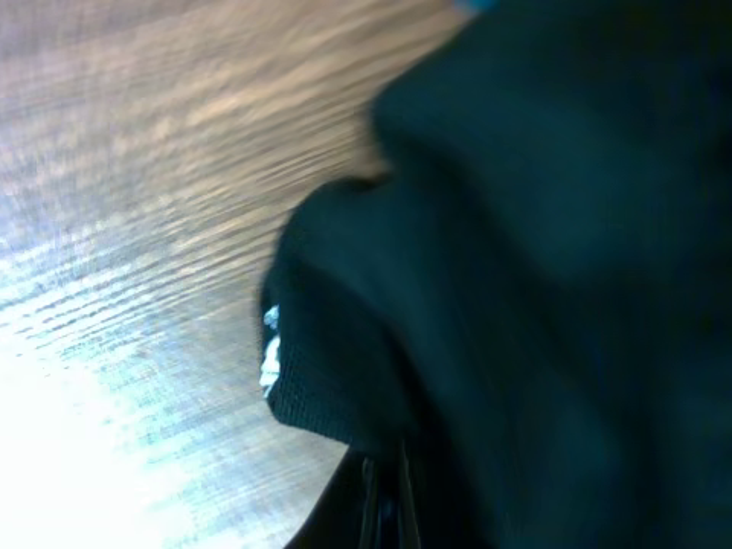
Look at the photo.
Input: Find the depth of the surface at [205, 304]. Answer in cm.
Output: about 12.3 centimetres
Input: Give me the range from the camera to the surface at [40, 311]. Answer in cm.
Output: about 12.2 centimetres
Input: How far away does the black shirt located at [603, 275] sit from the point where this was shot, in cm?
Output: about 11.5 centimetres
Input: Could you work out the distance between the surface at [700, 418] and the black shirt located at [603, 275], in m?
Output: about 0.042 metres
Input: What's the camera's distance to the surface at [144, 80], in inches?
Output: about 4.8 inches
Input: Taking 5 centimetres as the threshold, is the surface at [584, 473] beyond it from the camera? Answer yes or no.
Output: yes
